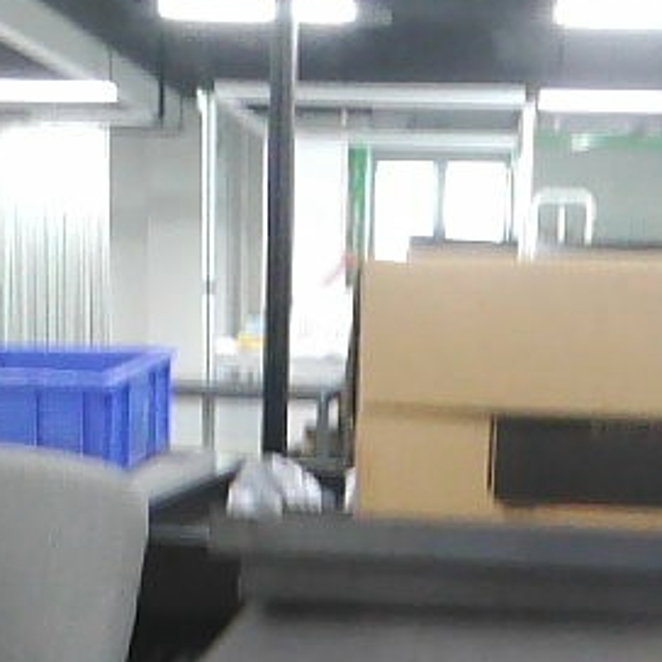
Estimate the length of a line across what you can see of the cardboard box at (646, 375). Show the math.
True span ≈ 21.1 cm
Opposite edges: (643, 527), (650, 261)
Span in pixels = √((650 - 643)² + (527 - 261)²) = 266 px
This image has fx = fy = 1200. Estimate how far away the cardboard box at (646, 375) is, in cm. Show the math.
Distance from the camera = focal length · true span / span in pixels = 1200 · 21.1 / 266 = 95.2 cm
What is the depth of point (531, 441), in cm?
93.9
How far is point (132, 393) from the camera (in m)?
1.615
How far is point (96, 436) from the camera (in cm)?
150.3
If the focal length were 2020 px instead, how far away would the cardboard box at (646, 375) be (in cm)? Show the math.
Distance from the camera = focal length · true span / span in pixels = 2020 · 21.1 / 266 = 160.2 cm
